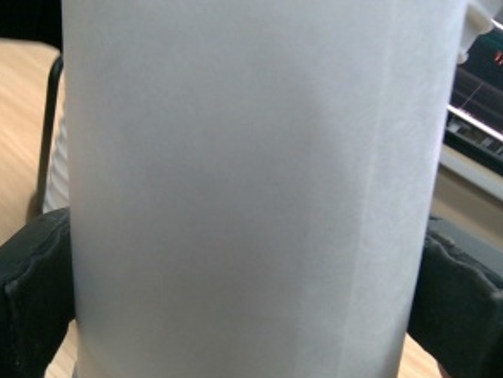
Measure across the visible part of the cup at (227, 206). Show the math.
Actual size ≈ 6.4 cm
Edges: (71, 206), (430, 206)
Size in pixels = 430 - 71 = 359 px
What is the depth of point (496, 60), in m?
1.493
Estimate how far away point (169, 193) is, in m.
0.055
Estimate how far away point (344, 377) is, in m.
0.064
